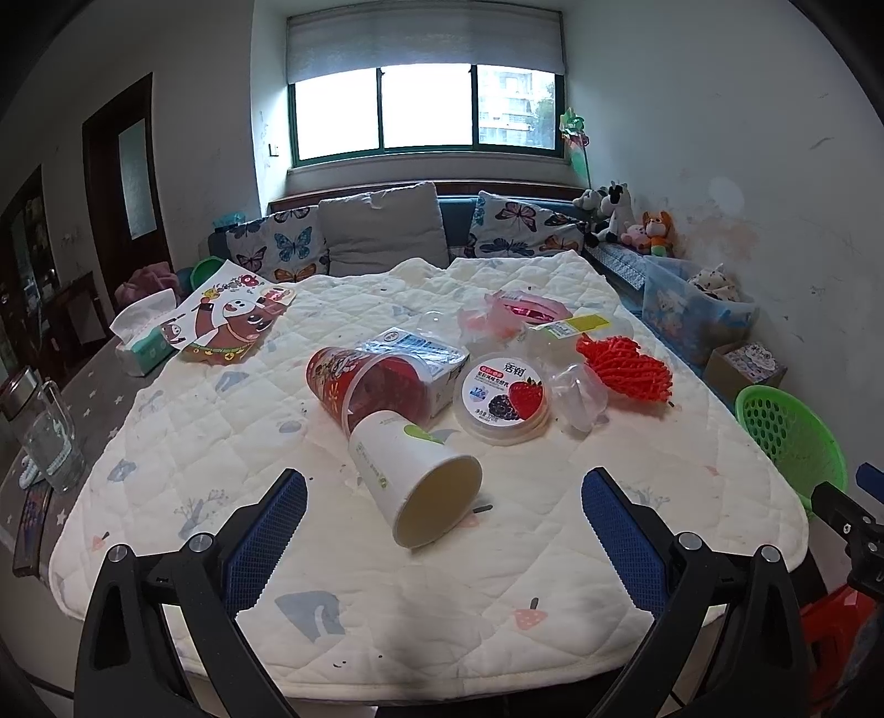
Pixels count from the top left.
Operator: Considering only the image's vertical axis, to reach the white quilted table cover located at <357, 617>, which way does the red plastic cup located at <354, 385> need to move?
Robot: down
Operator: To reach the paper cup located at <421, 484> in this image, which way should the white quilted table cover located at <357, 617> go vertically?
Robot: up
